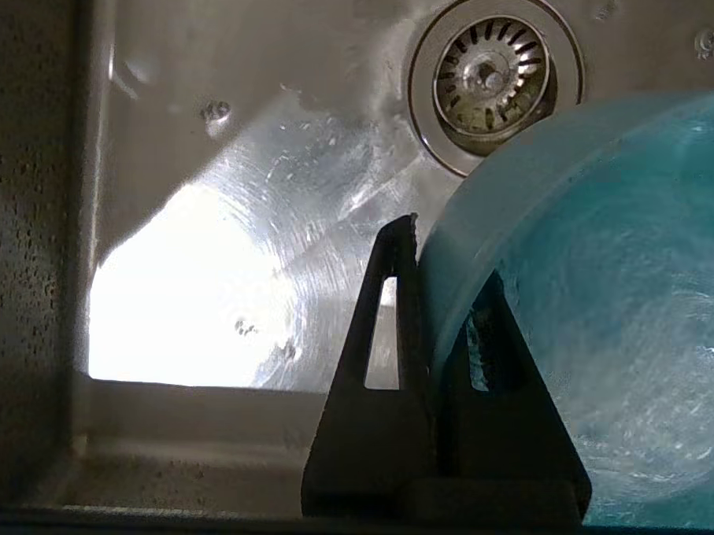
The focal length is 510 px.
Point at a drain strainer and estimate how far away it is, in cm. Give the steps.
Location: (497, 64)
Edge pixels: (412, 119), (564, 22)
Size in pixels = sqrt((564 - 412)^2 + (119 - 22)^2) = 180 px
True size ≈ 11.8 cm
Distance from the camera = focal length * true size / size in pixels = 510 * 11.8 / 180 = 33.4 cm
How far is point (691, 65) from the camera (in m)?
0.351
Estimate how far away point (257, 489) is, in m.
0.333
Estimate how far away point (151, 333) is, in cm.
32.6
